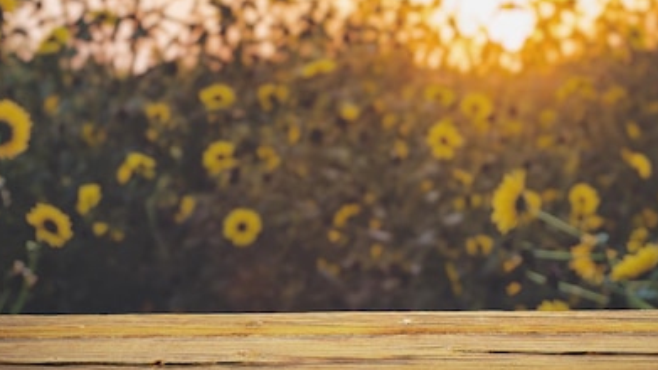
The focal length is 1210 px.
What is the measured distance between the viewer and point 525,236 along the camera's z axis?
6.88ft

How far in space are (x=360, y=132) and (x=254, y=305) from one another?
36 centimetres

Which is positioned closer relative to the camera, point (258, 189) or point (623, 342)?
point (623, 342)

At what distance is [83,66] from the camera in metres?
2.04

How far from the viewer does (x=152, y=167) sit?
2.01 m

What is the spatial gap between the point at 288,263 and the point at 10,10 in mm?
617

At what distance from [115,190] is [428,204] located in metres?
0.54

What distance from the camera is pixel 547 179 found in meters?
2.13

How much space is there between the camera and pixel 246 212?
2.02m

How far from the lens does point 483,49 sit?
2.21m

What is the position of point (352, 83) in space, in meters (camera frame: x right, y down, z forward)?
(0.04, -0.18, 2.16)

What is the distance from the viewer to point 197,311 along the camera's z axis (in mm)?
2008

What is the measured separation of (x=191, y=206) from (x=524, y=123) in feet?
2.06

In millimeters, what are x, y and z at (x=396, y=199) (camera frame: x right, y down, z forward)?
(117, 25, 2109)

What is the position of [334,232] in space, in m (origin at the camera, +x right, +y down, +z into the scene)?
(0.01, 0.08, 2.07)

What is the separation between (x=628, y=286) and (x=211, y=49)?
81 centimetres

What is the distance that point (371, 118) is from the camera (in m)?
2.15

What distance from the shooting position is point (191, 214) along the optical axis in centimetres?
203

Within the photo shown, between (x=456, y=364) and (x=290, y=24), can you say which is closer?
(x=456, y=364)

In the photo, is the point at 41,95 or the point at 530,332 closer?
the point at 530,332

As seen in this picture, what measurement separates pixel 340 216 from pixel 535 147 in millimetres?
389
